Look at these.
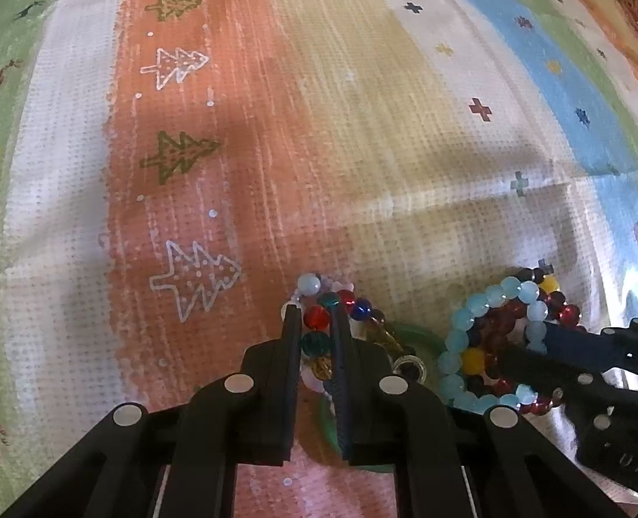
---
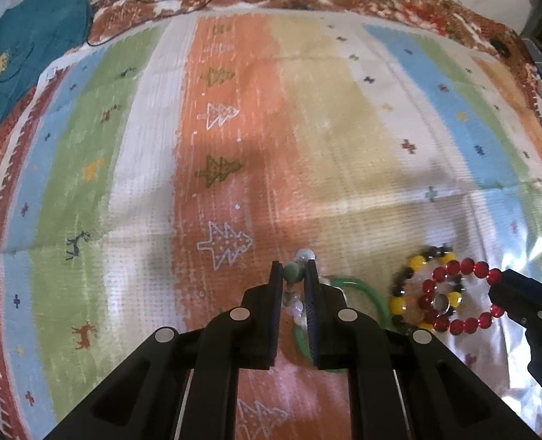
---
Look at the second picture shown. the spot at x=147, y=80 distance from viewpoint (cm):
25
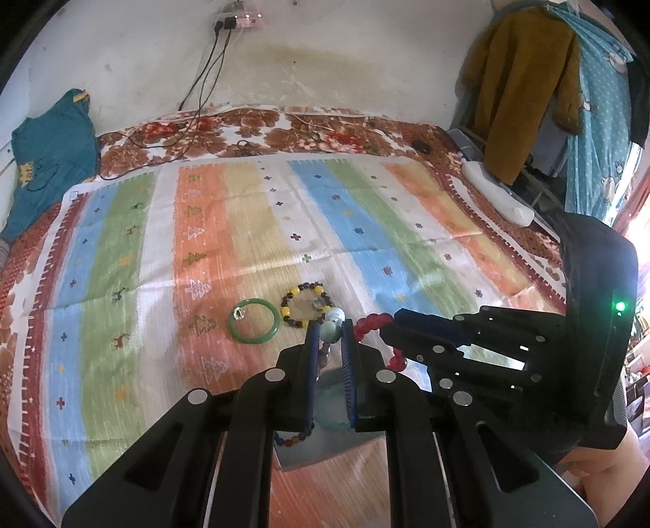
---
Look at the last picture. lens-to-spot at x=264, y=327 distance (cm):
34
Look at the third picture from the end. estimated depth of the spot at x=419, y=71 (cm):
21
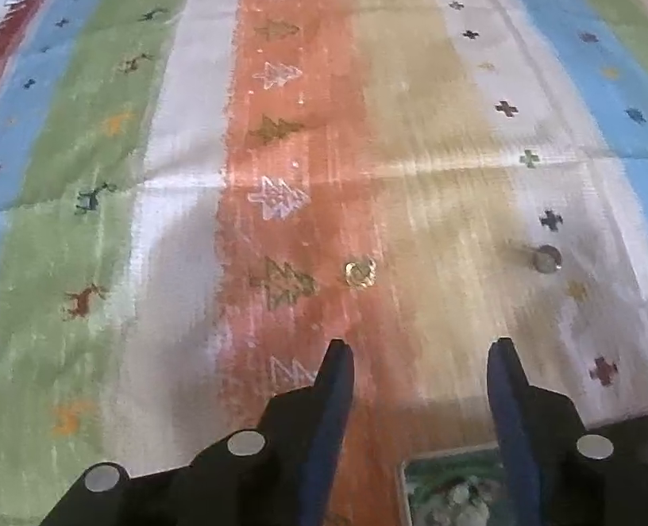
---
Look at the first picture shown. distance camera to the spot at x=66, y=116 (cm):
16
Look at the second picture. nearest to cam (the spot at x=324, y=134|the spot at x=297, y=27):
spot at x=324, y=134
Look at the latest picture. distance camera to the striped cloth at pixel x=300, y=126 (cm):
38
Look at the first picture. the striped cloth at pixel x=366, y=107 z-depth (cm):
20
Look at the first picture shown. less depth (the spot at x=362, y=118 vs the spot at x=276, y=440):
spot at x=276, y=440
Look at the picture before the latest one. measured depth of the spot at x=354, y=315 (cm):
39
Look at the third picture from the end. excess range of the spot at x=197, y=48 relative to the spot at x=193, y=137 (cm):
6
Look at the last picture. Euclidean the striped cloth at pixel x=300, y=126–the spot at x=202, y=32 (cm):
18
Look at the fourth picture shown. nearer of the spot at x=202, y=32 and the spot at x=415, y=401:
spot at x=415, y=401
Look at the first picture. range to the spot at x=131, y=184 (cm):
16
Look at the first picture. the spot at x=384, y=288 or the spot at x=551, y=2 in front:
spot at x=384, y=288
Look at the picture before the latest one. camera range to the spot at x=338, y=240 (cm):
49
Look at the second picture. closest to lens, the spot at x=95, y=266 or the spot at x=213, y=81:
spot at x=95, y=266
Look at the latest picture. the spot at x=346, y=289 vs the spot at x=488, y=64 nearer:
spot at x=346, y=289
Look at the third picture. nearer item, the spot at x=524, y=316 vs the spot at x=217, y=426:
spot at x=217, y=426
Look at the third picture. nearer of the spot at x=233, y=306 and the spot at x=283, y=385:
spot at x=283, y=385
